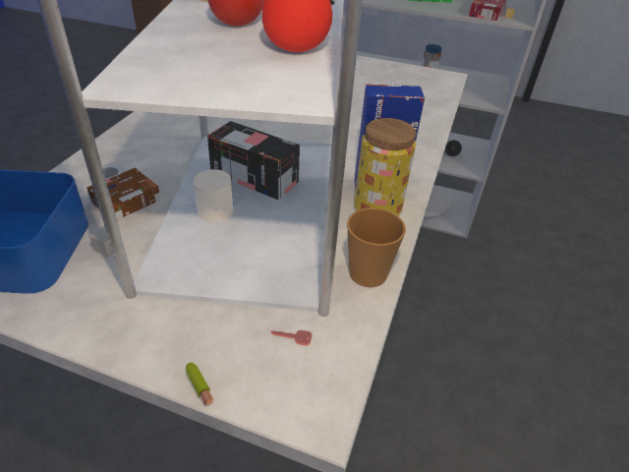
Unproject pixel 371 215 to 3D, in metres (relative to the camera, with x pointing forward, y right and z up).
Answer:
(0.678, 0.077, 0.028)

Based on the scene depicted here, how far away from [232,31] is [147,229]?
319mm

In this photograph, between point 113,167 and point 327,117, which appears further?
point 113,167

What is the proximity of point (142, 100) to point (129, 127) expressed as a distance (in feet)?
1.84

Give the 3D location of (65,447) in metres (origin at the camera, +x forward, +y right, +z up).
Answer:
(1.284, -0.659, -0.561)

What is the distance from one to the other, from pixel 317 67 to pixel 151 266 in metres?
0.35

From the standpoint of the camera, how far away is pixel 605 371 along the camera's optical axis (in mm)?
1564

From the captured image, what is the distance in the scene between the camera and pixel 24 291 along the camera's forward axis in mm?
640

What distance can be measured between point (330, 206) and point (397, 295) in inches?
8.34

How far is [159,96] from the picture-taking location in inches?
18.87

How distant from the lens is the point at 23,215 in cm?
75.7

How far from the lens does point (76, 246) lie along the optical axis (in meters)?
0.71

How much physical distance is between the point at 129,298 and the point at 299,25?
15.83 inches

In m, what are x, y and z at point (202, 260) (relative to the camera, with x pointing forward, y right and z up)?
(0.695, -0.159, -0.034)

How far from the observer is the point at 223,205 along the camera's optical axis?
2.444 ft

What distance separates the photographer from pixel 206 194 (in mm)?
724

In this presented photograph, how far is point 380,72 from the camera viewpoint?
1.25 meters

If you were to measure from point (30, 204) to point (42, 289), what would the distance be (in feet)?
0.59

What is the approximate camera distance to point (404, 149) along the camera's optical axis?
713mm
